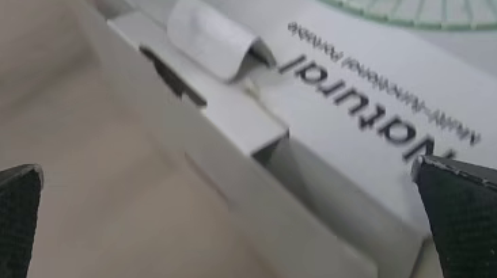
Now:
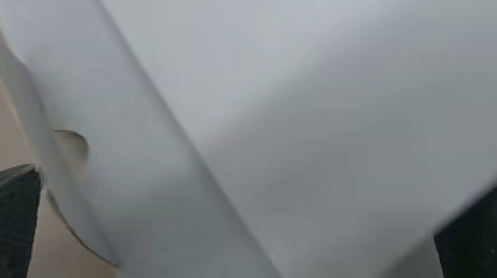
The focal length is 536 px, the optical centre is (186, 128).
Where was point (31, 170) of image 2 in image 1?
on the gripper
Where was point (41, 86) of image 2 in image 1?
out of view
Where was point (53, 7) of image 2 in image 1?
hidden
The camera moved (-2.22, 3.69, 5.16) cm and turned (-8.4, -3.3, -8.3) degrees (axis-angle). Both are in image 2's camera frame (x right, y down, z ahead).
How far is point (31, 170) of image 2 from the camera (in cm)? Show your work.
Match in image 1: it moves with the camera, so can't triangulate
Depth ≈ 9.4 cm
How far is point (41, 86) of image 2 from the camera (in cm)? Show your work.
Match in image 1: out of view, so can't triangulate
Depth ≈ 14.3 cm
